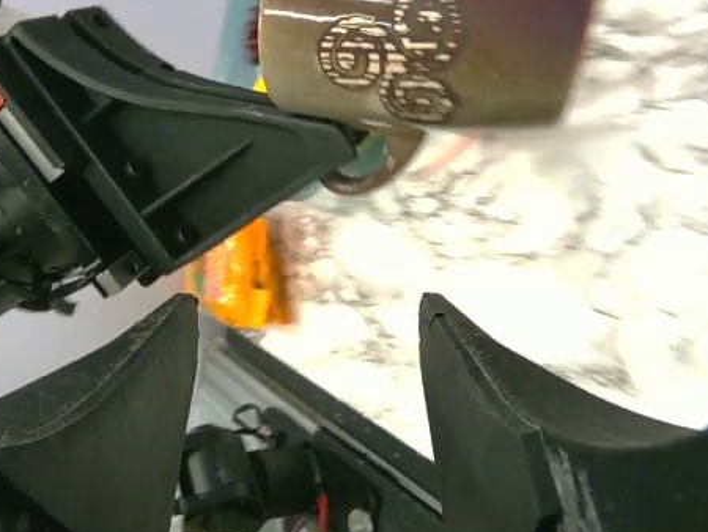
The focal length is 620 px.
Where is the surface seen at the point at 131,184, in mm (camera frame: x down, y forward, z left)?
(-29, 215, 79)

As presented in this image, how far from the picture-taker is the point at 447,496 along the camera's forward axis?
0.117 metres

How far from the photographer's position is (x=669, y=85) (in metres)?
0.348

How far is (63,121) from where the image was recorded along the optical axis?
0.205 meters

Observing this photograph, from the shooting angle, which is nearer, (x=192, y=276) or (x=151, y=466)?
(x=151, y=466)

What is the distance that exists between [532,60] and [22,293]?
0.222 meters

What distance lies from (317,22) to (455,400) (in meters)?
0.108

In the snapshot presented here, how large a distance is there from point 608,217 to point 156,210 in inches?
10.77

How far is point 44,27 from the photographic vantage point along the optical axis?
204mm

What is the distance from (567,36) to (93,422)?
0.141m

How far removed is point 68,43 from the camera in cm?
20.5

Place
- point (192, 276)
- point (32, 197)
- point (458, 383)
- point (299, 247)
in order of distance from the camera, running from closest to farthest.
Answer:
point (458, 383) → point (32, 197) → point (299, 247) → point (192, 276)

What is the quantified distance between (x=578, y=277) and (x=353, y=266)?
23.8 cm

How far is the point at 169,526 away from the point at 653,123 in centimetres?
33.9

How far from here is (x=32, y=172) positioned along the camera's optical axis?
0.672 ft

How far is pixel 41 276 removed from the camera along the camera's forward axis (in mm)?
255

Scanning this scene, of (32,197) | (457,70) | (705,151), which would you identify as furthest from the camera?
(705,151)

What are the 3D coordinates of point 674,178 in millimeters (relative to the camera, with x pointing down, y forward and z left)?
(-49, 344, -177)

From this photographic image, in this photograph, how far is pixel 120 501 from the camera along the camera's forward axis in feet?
0.309

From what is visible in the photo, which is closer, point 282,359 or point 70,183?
point 70,183

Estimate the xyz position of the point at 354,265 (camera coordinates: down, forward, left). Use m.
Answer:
(-0.001, 0.579, 0.000)

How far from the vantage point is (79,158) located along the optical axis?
20.7 centimetres

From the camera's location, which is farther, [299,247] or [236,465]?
[299,247]
